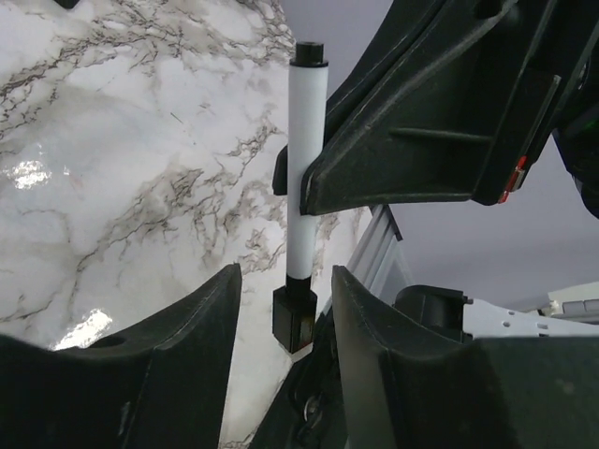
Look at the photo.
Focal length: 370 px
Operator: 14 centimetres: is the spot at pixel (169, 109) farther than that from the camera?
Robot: yes
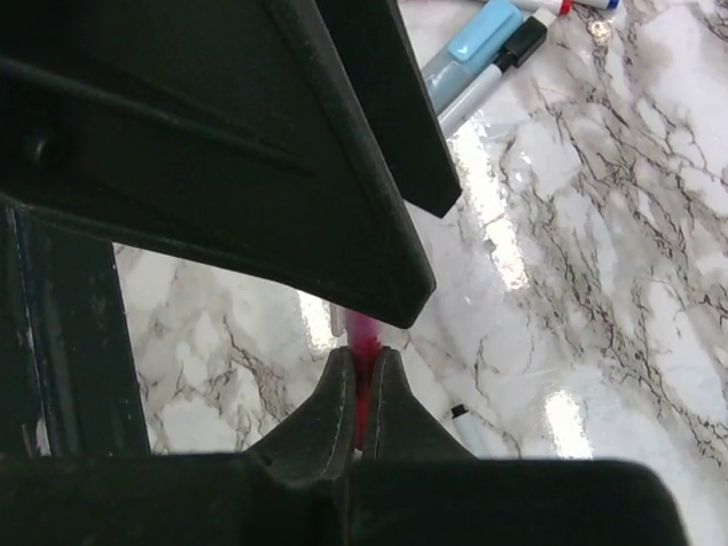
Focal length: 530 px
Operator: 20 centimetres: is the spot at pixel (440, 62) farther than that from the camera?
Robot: yes
